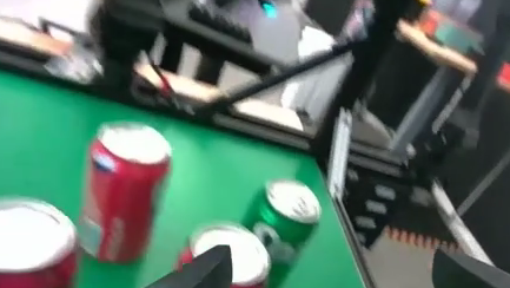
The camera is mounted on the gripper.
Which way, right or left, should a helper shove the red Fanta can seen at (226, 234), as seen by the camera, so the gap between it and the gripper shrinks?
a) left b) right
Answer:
b
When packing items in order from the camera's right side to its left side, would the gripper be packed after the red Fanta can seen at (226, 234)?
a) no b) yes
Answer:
a
